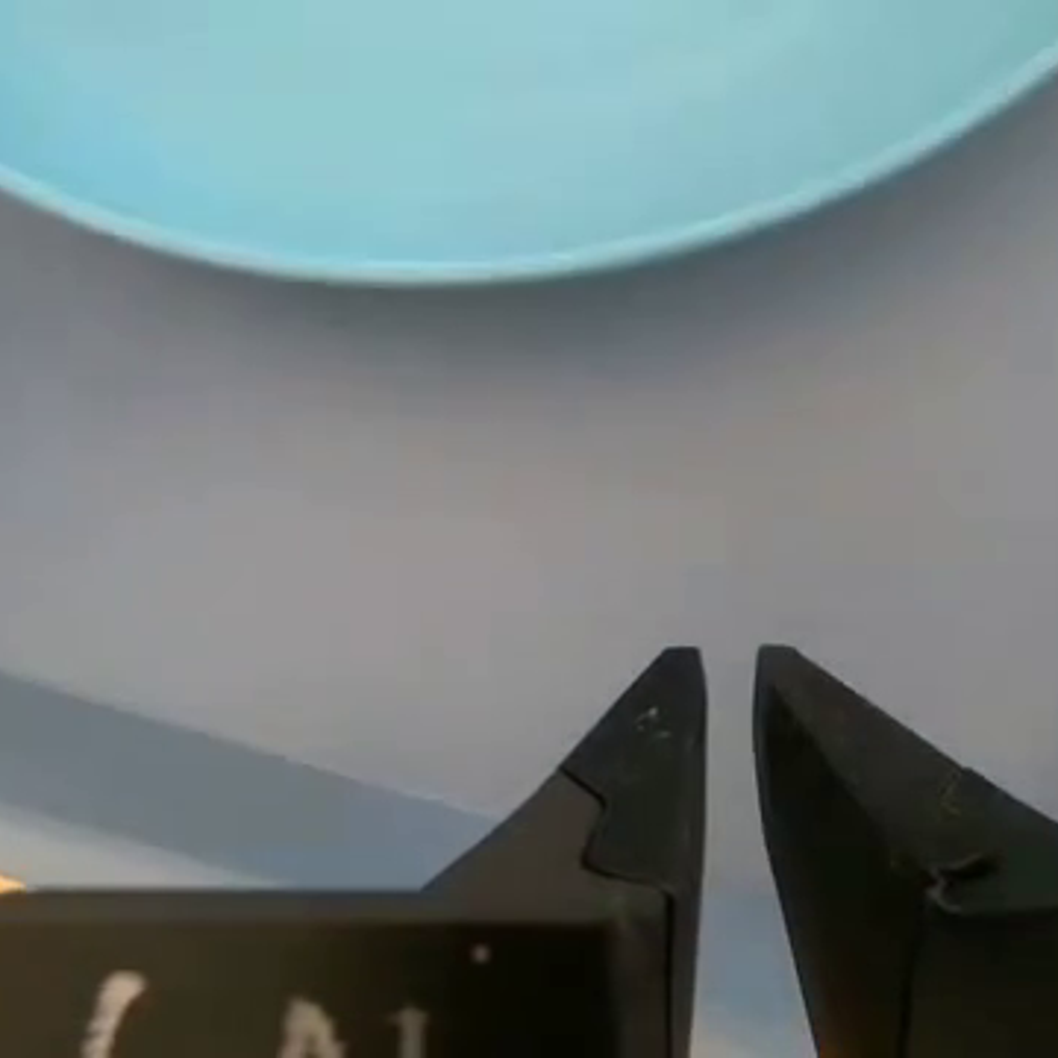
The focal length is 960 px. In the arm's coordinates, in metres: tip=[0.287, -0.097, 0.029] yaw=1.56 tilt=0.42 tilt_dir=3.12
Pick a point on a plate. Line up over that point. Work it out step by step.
Plate: at (354, 142)
Going straight down, the gripper lands at: (705, 680)
Gap right in the picture ~ -0.053 m
Gap up in the picture ~ 0.081 m
Picture right, in the arm's axes = (cos(yaw), sin(yaw)) = (cos(1.56), sin(1.56)) = (0.011, 1.000)
Picture up, in the arm's axes = (-sin(yaw), cos(yaw)) = (-1.000, 0.011)
Move = gap right * picture right + gap up * picture up = -0.053 * (0.011, 1.000) + 0.081 * (-1.000, 0.011) = (-0.082, -0.052) m
Goal = tip + move = (0.287, -0.097) + (-0.082, -0.052) = (0.205, -0.149) m
Length of the move = sqrt((-0.082)**2 + (-0.052)**2) = 0.097 m
Already lined up (within 0.02 m)? 0.097 >= 0.02, so no
